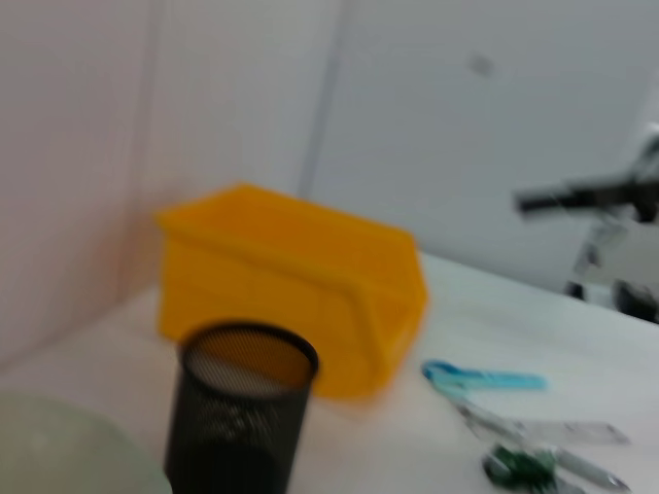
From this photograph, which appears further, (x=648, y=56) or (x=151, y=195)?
(x=648, y=56)

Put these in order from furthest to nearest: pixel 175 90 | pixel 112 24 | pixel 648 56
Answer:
1. pixel 648 56
2. pixel 175 90
3. pixel 112 24

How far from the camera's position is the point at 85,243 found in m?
0.516

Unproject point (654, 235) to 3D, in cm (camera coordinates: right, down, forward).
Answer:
(121.2, -5.2, 231.6)

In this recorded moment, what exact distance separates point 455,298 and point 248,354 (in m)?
0.399

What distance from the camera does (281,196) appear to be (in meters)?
0.603

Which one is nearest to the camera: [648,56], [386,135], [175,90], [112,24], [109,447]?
[109,447]

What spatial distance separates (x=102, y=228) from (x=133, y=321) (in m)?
0.093

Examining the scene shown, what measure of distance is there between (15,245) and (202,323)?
15.5 cm

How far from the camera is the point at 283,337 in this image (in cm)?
40.3

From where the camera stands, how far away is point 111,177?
1.703ft

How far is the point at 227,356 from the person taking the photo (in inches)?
16.15

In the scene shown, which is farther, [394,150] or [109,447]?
[394,150]

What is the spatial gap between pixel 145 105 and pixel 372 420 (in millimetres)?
319

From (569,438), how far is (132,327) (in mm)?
386

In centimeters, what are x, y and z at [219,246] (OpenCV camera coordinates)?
(-8.0, -0.2, 48.7)

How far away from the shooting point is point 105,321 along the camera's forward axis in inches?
22.09

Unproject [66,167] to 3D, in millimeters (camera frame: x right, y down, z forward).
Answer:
(-190, -61, 469)

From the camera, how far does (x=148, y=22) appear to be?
0.499m

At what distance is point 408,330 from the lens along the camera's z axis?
1.762 feet

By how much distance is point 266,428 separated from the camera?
354mm

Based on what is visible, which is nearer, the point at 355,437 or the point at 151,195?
the point at 355,437

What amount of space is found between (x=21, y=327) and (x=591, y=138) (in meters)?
0.672
